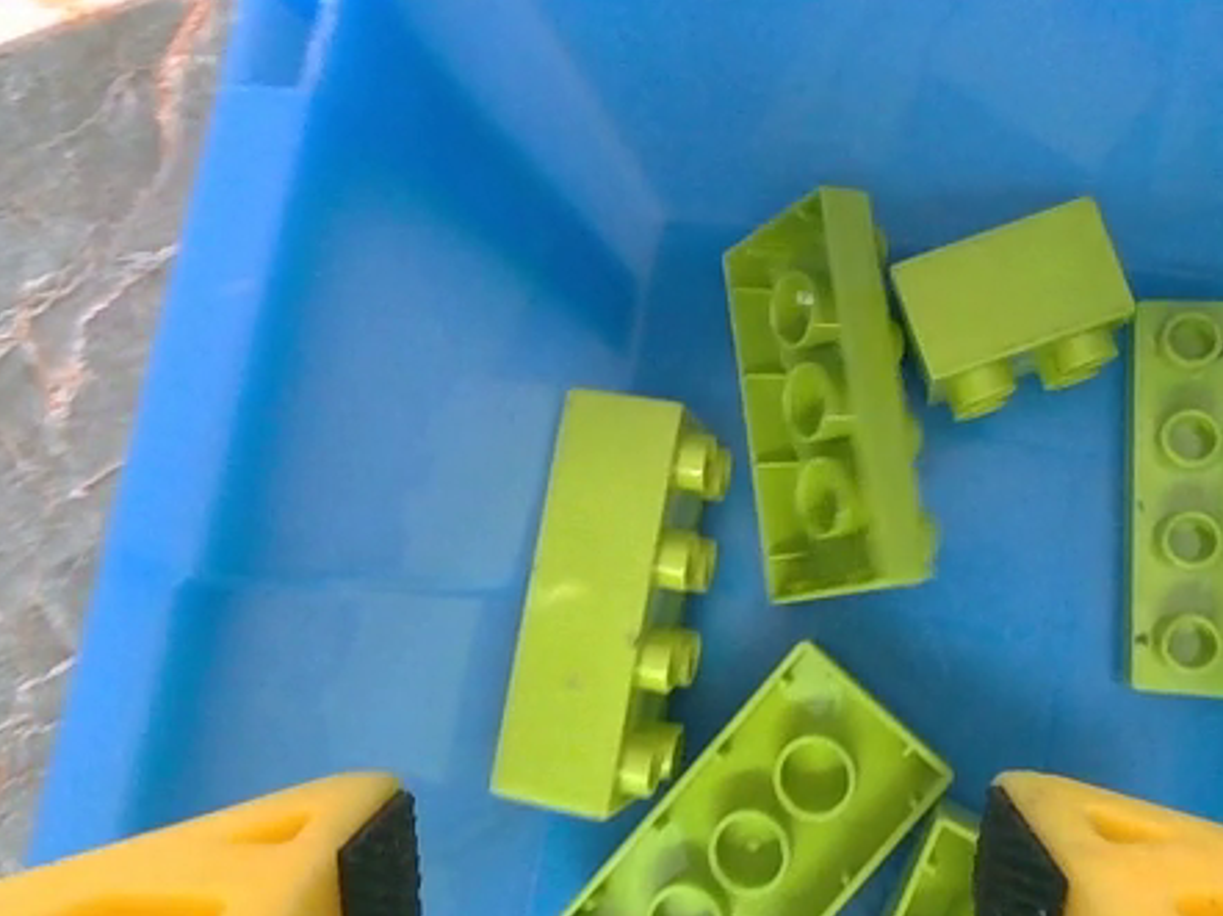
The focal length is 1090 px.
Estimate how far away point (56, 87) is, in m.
0.247
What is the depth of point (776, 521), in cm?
17.4
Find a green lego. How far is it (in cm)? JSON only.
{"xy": [820, 341], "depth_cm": 17.3}
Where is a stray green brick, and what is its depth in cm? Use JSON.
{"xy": [1027, 297], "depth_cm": 16.2}
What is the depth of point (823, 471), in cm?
16.9
